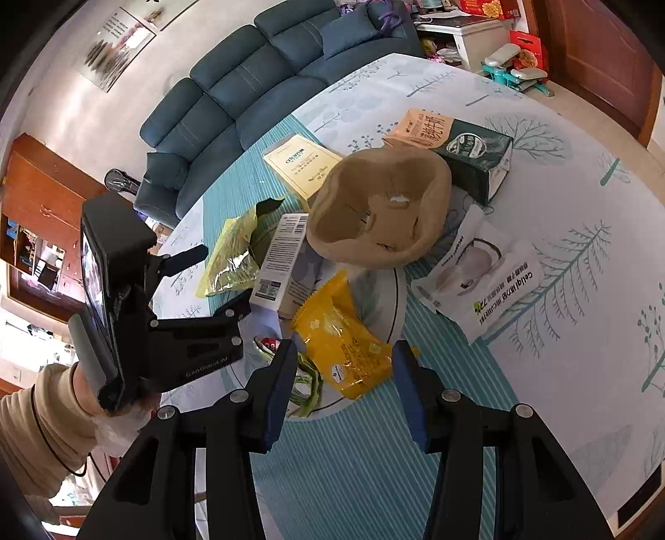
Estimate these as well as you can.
[request] Distance between the surface at (341, 484) and the surface at (198, 403) please
Measure in cm.
[reply] 21.2 cm.
[request] Estimate the camera's range to the surface at (198, 403). Measure in cm.
[reply] 26.0 cm.
[request] Estimate, in the real 3D scene, the distance from the surface at (521, 272) to the surface at (358, 433). Measure in cm.
[reply] 16.2 cm.
[request] The surface at (265, 111) — depth? Measure in cm.
[reply] 130.3 cm.
[request] Depth check: is the surface at (358, 433) in front of the surface at (216, 88) from the camera's point of view? True or false?
[reply] True.
[request] Compute the depth of the surface at (467, 278) in camera coordinates. Measure in cm.
[reply] 16.4 cm.
[request] Need depth of the surface at (341, 484) from the camera. Measure in cm.
[reply] 14.9 cm.
[request] Distance of the surface at (521, 272) from the lens? Measure in cm.
[reply] 14.9 cm.
